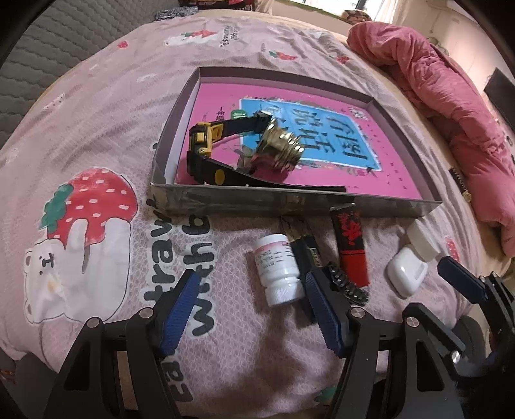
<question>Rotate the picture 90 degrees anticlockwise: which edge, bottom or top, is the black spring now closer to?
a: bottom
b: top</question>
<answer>b</answer>
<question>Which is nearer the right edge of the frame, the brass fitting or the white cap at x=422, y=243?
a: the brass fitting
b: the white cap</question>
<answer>b</answer>
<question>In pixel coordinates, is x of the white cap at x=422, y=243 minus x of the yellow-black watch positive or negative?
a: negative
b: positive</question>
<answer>b</answer>
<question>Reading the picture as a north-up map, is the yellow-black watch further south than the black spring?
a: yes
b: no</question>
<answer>b</answer>
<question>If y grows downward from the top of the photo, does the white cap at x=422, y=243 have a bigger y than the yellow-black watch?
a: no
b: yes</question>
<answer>b</answer>
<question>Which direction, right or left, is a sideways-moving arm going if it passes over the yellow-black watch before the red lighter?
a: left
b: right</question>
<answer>b</answer>
